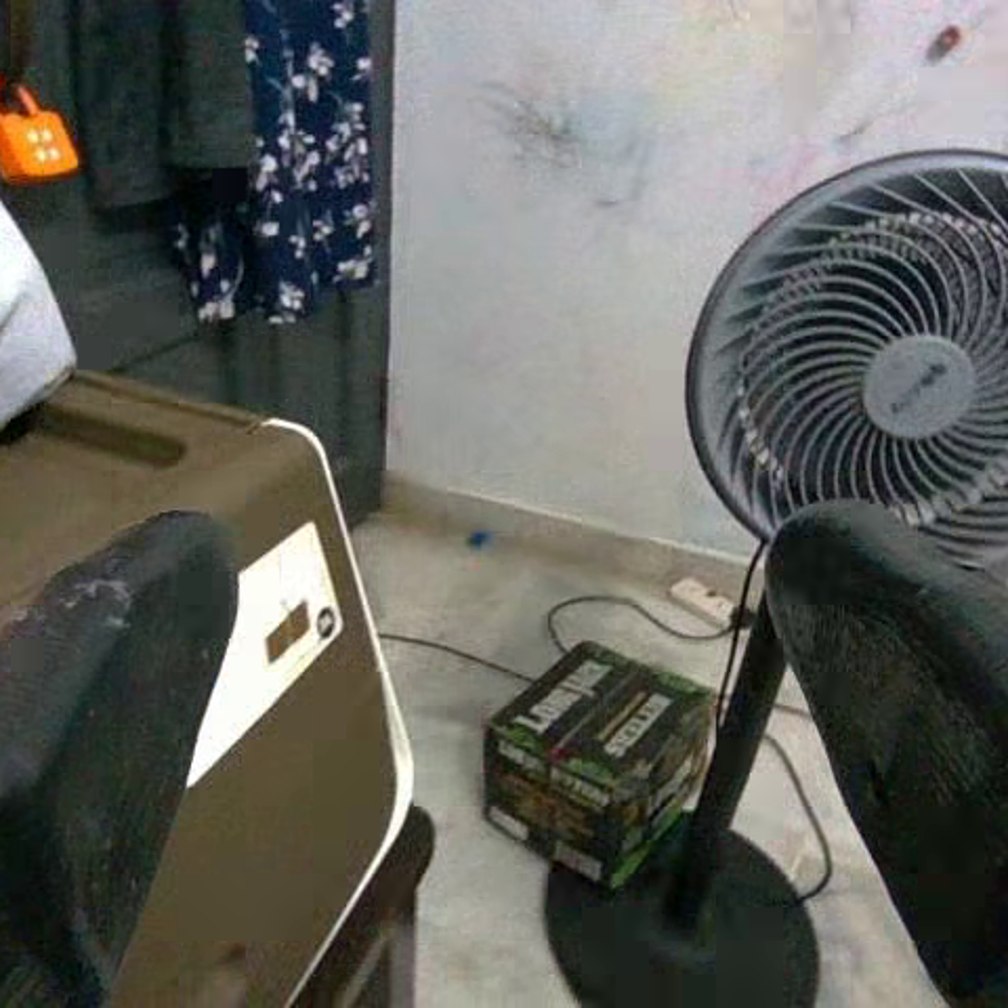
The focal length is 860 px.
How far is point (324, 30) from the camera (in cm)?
98.7
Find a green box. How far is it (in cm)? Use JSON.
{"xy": [599, 763], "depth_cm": 89.8}
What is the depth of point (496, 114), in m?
1.219
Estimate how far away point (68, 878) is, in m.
0.061
